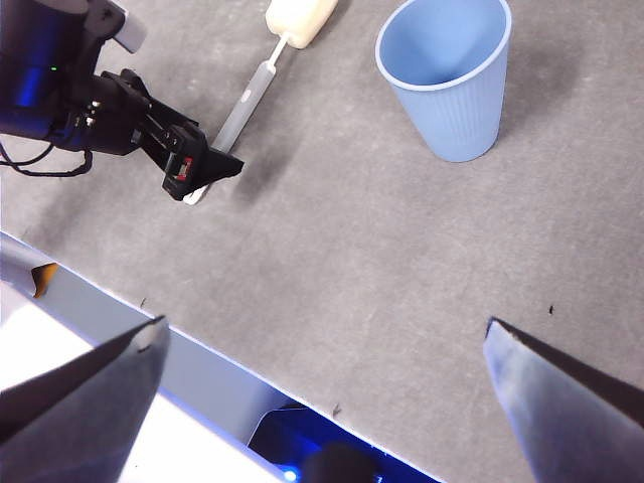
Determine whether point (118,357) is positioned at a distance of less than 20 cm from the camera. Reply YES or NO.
YES
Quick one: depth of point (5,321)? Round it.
approx. 49 cm
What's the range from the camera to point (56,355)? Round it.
approx. 44 cm
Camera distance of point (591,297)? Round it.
approx. 29 cm
